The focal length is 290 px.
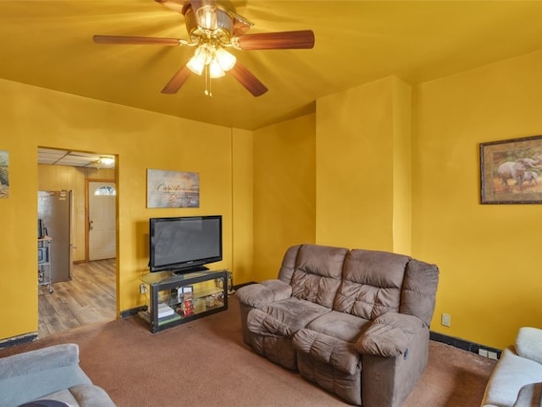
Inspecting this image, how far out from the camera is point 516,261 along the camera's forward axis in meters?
2.60

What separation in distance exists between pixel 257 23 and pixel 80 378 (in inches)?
97.2

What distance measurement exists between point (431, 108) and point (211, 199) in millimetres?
3069

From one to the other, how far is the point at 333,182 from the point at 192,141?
217 centimetres

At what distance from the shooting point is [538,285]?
8.19ft

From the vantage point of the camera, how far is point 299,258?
3.19 metres

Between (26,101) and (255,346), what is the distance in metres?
3.37

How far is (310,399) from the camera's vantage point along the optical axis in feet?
6.94

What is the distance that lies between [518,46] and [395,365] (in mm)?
2630

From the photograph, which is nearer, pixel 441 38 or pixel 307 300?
pixel 441 38

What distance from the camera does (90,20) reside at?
190cm

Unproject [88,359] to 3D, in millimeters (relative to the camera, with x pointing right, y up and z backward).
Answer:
(-1676, -1429, -2616)

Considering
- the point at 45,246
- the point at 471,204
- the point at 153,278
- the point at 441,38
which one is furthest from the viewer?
the point at 45,246

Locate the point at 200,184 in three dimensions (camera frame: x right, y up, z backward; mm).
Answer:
(-1054, 278, -4330)

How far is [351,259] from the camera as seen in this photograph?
2.80 m

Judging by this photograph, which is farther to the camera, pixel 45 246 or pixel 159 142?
pixel 45 246

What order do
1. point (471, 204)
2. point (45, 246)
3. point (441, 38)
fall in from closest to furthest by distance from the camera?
point (441, 38) < point (471, 204) < point (45, 246)

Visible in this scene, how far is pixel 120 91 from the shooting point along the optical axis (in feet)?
10.2

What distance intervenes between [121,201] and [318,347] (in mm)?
2860

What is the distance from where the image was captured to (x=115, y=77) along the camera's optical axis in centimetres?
278

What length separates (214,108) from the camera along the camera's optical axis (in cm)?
374

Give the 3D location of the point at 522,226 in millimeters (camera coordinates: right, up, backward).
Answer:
(2145, -200, -2569)

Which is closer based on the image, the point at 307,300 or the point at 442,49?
the point at 442,49
